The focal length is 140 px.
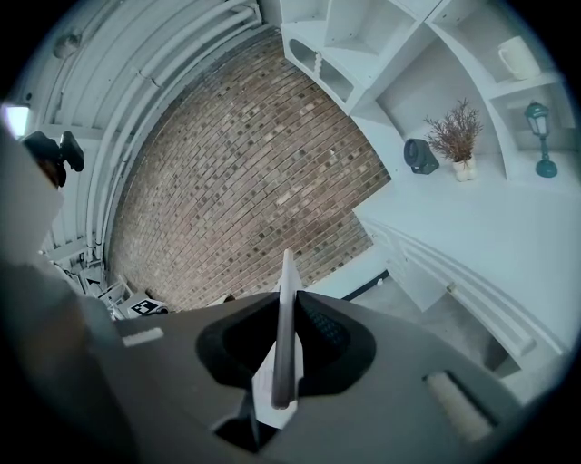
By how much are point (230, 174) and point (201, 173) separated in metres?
0.258

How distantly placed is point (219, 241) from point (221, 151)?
0.724 meters

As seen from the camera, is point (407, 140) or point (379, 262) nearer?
point (407, 140)

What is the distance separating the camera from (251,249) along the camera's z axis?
43.12 inches

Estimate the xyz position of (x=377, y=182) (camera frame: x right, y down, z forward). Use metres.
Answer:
(0.644, -0.342, 0.907)

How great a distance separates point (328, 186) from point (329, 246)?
0.464 meters

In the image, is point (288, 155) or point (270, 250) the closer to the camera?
point (288, 155)

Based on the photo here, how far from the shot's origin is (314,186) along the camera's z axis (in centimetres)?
94.2

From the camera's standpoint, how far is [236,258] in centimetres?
112.8

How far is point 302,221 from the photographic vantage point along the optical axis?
3.326ft

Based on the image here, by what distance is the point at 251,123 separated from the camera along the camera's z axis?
33.05 inches

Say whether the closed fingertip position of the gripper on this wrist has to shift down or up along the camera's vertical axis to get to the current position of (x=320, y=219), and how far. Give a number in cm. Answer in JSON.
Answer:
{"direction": "up", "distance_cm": 11.5}

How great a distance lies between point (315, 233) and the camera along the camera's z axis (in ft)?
3.388

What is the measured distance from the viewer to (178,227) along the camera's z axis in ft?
3.546

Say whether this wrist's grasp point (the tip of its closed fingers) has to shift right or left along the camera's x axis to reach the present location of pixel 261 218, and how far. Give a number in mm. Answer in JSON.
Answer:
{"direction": "left", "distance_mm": 213}

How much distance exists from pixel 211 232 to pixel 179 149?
31.28 inches

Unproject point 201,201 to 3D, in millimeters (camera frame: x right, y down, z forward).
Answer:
(-732, -218, 1009)

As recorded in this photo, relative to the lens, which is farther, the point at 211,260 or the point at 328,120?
the point at 211,260

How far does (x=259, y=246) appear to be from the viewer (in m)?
1.085

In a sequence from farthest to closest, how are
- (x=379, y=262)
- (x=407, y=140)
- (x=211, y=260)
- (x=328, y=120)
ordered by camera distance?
1. (x=211, y=260)
2. (x=379, y=262)
3. (x=328, y=120)
4. (x=407, y=140)

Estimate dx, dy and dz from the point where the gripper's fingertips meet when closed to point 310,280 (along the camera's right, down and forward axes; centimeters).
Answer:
(18.0, 40.4, 104.4)

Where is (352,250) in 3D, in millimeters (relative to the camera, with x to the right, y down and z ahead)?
(501, 183, 1059)

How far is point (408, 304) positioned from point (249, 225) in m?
1.341

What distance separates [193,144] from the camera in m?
0.885

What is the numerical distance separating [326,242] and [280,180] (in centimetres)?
57.9

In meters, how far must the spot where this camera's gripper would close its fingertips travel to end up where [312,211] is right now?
0.916

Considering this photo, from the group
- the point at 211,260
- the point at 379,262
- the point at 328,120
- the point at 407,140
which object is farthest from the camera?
the point at 211,260
